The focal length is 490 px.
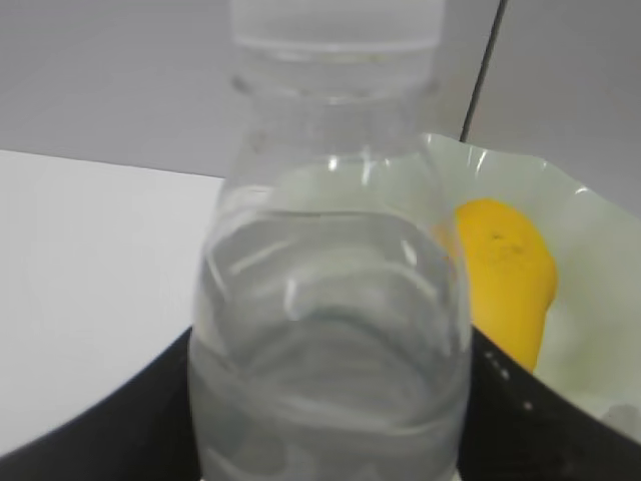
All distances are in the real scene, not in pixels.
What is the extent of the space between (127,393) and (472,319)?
0.496 feet

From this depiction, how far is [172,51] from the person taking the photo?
0.306 m

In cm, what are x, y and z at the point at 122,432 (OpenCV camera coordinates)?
(-2.9, 3.1, 7.2)

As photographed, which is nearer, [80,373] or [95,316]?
[80,373]

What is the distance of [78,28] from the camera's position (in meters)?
0.298

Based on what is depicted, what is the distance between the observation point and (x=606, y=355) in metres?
0.222

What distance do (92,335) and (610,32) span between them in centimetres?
30.1

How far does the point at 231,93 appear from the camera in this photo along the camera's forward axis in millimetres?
323

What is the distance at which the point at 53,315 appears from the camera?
0.810ft

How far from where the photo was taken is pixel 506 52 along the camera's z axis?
267 mm

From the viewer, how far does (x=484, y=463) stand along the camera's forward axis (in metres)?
0.092

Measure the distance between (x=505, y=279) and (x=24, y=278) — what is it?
0.243 metres

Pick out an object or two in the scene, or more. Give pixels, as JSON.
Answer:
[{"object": "bottle", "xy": [331, 291]}]

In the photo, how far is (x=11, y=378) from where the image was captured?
0.217 m

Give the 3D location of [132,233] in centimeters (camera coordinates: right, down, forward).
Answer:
(-11.5, 0.7, 30.2)

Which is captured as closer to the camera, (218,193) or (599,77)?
(599,77)

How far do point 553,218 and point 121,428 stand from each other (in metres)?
0.263
